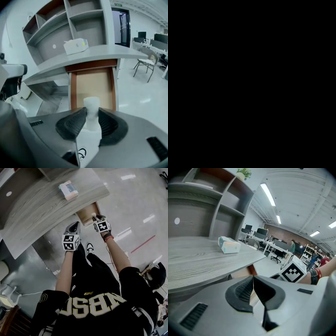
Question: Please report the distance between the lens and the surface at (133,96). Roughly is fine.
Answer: approx. 23 inches

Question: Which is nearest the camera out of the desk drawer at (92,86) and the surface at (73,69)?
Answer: the surface at (73,69)

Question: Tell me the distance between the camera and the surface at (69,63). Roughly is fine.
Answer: approx. 5 inches

